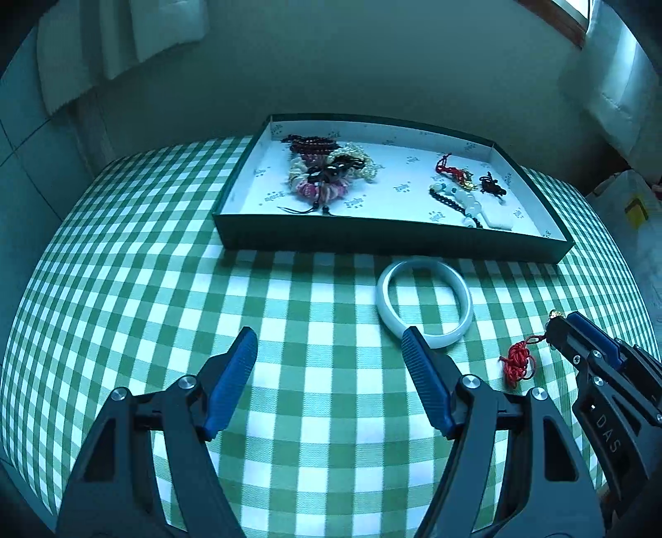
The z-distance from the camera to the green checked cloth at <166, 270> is 17.1 centimetres.
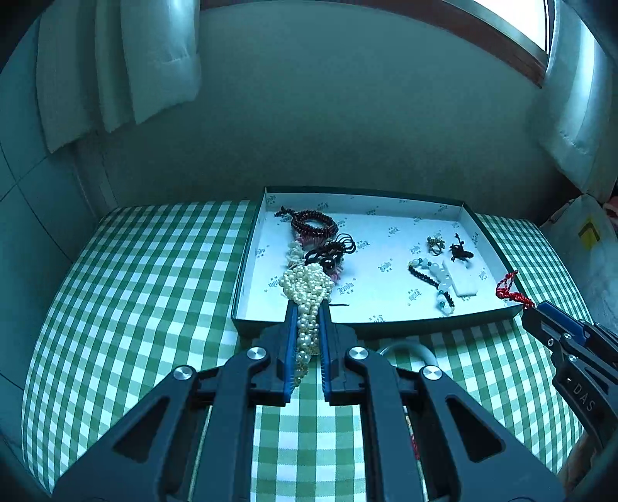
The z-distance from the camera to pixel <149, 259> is 26.4 centimetres.
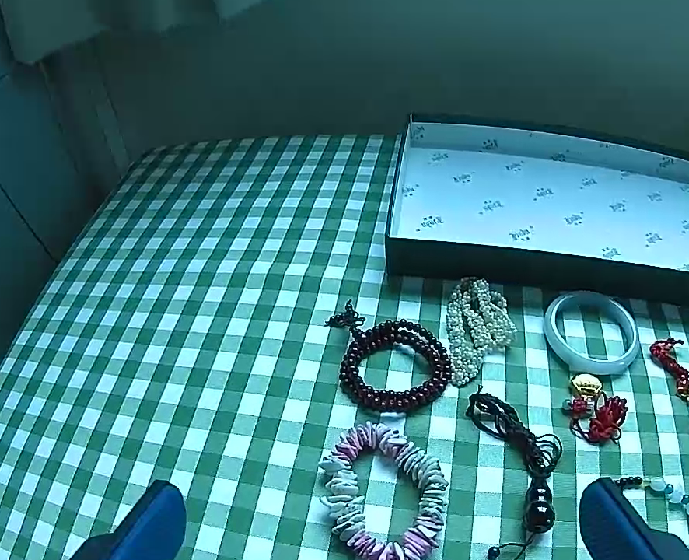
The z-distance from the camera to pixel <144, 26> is 44.9 centimetres.
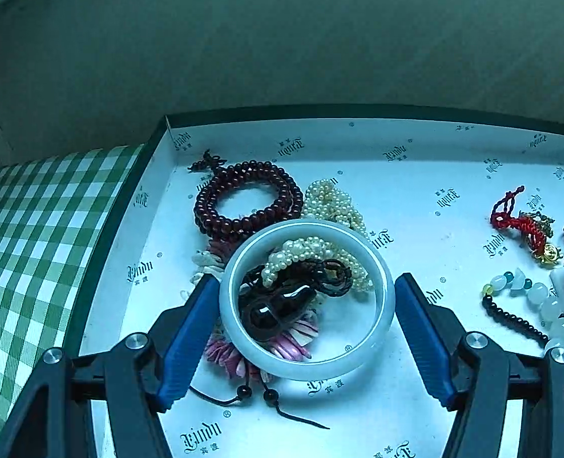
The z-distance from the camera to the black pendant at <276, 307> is 11.4 centimetres.
